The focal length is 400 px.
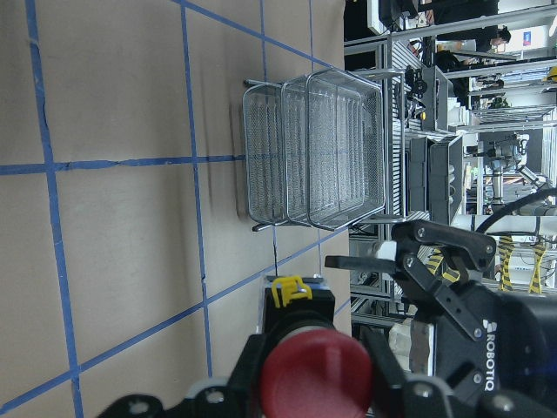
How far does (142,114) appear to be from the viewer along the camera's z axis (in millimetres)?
552

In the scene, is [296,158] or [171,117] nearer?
[171,117]

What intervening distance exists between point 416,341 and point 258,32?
71.7cm

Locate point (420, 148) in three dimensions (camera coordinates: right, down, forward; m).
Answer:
(0.658, -0.292, 1.899)

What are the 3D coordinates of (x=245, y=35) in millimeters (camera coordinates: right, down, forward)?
(-66, -331, 761)

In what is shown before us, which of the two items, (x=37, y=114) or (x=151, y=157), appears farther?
(x=151, y=157)

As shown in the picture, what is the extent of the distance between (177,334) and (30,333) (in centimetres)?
23.2

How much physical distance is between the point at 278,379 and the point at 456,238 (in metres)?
0.164

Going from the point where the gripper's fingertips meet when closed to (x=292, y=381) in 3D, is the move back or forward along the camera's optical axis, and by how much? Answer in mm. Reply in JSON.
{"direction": "back", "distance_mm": 43}

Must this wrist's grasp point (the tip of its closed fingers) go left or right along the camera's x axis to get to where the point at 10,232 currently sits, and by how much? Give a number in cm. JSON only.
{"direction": "left", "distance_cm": 28.7}

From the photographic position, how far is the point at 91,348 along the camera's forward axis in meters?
0.494

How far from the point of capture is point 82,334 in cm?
48.3

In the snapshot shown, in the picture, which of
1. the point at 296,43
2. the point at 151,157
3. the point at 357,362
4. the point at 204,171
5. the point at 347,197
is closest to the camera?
the point at 357,362

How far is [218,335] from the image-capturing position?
0.717 m

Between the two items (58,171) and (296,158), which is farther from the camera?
(296,158)

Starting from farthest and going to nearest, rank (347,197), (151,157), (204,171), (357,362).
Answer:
(347,197) → (204,171) → (151,157) → (357,362)

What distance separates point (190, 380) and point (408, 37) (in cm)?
163.3

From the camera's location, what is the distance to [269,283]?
7.14 inches

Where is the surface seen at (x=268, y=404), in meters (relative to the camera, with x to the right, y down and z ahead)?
(-0.003, 0.055, 0.114)

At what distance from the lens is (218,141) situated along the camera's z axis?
2.287 ft

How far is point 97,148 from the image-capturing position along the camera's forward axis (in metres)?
0.493

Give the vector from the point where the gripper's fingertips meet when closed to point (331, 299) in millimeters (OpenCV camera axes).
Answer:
(9, -20, 12)

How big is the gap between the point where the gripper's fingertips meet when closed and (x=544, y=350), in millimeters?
141

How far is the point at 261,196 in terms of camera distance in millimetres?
784

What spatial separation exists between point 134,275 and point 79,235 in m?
0.102

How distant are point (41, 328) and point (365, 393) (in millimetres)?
437

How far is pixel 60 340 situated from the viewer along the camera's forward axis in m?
0.459
